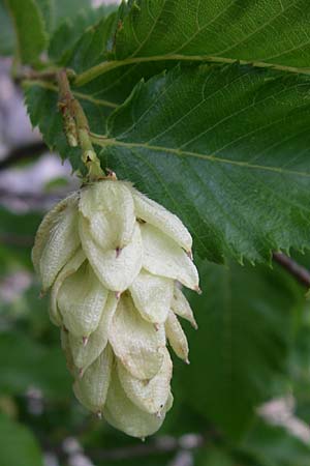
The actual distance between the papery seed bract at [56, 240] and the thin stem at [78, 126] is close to 2.8 centimeters.
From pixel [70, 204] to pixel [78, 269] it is 1.3 centimeters.
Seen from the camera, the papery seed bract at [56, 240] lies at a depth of 18.4 centimeters.
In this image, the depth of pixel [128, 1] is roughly 20.6 centimeters.
